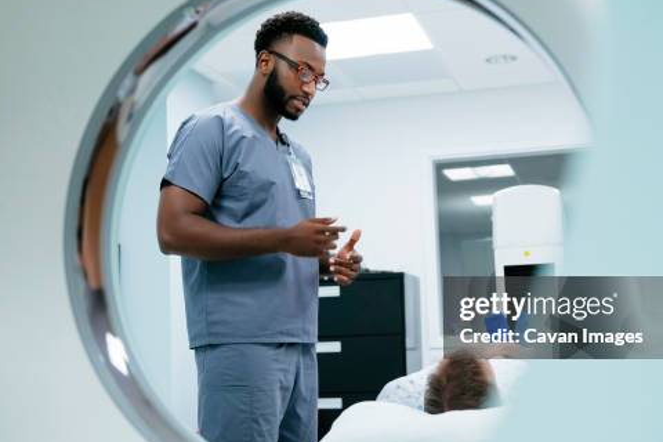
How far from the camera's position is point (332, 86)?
375 centimetres

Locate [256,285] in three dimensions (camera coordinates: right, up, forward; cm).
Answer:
(-12, -10, 127)

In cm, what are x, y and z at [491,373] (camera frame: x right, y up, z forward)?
(29, -28, 143)

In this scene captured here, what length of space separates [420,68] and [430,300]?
3.54 ft

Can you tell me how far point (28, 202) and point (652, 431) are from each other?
1.71 feet

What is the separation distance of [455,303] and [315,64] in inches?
32.4

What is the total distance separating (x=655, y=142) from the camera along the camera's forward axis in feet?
1.72

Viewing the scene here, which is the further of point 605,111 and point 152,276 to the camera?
point 152,276

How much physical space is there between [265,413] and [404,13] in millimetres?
2071

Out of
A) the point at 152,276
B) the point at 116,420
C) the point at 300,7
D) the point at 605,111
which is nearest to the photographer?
the point at 605,111

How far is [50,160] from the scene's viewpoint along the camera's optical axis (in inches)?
26.7

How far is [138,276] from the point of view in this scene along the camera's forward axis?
366 cm

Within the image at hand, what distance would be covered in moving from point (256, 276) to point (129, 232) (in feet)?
8.40

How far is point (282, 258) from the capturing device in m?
1.29

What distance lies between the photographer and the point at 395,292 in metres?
3.32

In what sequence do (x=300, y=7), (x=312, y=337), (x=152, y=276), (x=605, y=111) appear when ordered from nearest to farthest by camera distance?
(x=605, y=111) → (x=312, y=337) → (x=300, y=7) → (x=152, y=276)

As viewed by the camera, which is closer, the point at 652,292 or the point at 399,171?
the point at 652,292

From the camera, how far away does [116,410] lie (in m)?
0.66

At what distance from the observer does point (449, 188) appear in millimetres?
4988

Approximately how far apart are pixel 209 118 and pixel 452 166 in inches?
124

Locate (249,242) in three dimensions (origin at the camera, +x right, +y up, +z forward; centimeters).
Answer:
(-12, -3, 121)

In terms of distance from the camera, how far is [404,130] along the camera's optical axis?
3.91m

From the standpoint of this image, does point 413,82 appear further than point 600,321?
Yes
